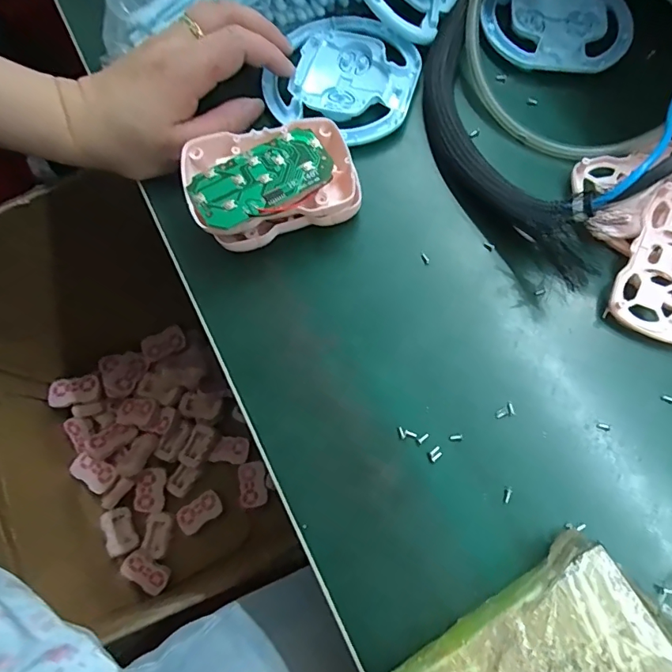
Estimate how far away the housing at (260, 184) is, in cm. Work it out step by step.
Endpoints: (186, 203), (353, 164)
True span: about 9.9 cm
Apparent span = sqrt((353 - 186)^2 + (203 - 164)^2) = 171 px
Focal length: about 450 px
Depth = focal length * true span / apparent span = 450 * 9.9 / 171 = 26.1 cm
